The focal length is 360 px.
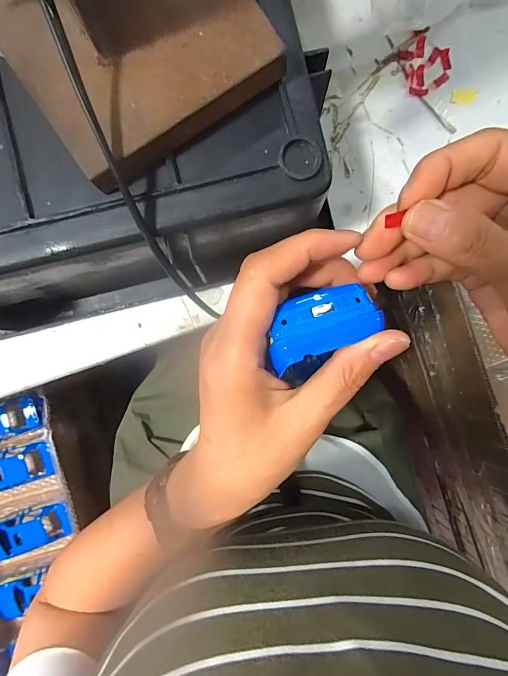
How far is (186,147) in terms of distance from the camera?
0.558ft

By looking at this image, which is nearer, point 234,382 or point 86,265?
point 234,382

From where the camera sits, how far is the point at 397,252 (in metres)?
0.157

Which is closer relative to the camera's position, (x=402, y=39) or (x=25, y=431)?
(x=402, y=39)

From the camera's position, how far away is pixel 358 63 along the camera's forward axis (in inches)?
10.22

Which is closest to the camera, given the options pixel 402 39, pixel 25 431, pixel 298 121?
pixel 298 121

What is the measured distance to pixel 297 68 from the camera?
0.171m

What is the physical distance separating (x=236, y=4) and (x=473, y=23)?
0.705 feet

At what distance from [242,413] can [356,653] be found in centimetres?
12.4

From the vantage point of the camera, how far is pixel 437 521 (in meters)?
0.669

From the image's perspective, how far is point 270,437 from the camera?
0.153 m

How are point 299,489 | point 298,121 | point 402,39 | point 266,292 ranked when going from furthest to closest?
point 299,489 → point 402,39 → point 298,121 → point 266,292

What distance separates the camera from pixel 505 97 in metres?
0.265

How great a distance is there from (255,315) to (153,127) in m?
0.091

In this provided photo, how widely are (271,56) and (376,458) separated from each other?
37.6 cm

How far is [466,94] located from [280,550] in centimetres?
34.0

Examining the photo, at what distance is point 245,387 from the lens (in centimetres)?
14.4

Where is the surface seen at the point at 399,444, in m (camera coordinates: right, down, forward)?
(0.180, 0.132, 0.447)

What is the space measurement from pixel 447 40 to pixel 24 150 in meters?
0.290

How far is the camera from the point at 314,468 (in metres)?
0.379

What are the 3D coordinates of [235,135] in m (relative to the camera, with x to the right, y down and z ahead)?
(-0.009, -0.097, 0.174)

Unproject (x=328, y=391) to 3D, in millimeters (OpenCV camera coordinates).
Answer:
(30, 22, 147)

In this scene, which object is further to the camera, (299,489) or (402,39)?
(299,489)
